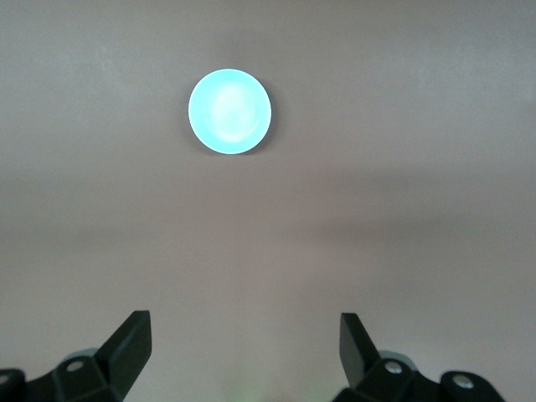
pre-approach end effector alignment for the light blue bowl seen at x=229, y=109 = 4.9 cm to the left; 16.5 cm up
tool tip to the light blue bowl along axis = 36.6 cm
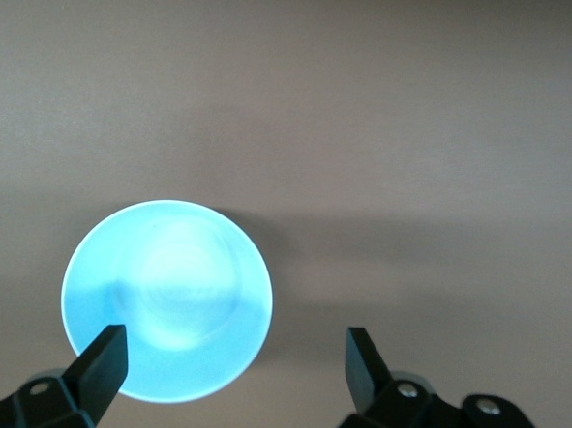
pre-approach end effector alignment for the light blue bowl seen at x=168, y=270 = 5.3 cm to the left; 0.1 cm up
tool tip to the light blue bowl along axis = 9.1 cm
